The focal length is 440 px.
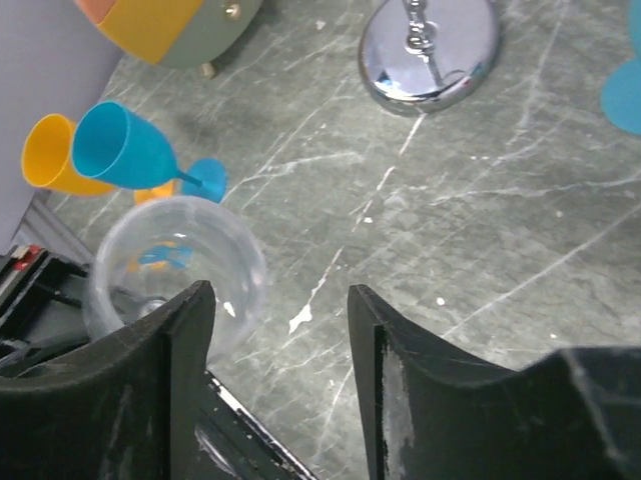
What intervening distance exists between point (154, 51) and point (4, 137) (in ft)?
1.072

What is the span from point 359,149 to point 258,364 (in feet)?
0.884

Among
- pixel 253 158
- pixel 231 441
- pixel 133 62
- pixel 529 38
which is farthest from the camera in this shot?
pixel 133 62

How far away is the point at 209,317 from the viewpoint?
0.131 meters

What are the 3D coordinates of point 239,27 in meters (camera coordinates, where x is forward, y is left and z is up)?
(0.550, 0.104, 0.273)

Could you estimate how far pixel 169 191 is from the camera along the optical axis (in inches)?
23.38

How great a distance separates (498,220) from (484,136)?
0.282ft

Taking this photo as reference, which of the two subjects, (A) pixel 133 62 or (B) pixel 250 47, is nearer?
(B) pixel 250 47

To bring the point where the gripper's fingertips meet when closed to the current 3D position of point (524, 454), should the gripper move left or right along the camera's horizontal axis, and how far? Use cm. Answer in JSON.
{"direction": "right", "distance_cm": 3.2}

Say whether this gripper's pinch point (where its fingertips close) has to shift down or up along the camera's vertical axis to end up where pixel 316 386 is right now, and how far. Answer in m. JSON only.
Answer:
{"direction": "down", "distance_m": 0.138}

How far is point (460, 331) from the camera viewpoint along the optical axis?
41.6 cm

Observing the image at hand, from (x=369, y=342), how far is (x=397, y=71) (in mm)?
421

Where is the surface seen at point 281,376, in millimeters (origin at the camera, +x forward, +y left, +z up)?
(482, 44, -152)

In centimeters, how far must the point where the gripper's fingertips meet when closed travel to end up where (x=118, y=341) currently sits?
6.7

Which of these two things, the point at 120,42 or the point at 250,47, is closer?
the point at 120,42

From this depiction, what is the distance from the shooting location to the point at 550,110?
0.416 m

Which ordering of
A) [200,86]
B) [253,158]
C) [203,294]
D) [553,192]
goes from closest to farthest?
1. [203,294]
2. [553,192]
3. [253,158]
4. [200,86]

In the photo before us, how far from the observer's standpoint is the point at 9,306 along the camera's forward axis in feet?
0.839

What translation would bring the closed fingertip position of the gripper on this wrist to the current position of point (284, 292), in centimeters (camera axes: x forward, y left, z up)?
(34.8, 2.8, -4.2)

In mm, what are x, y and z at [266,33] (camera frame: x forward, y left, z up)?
(568, 72, 273)

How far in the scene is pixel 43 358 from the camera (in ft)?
0.858

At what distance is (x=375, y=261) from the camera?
18.12 inches

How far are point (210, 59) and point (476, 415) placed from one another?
589mm

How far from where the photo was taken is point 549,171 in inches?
16.07

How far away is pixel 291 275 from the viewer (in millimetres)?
497

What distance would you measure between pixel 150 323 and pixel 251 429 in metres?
0.435

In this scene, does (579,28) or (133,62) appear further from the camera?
(133,62)
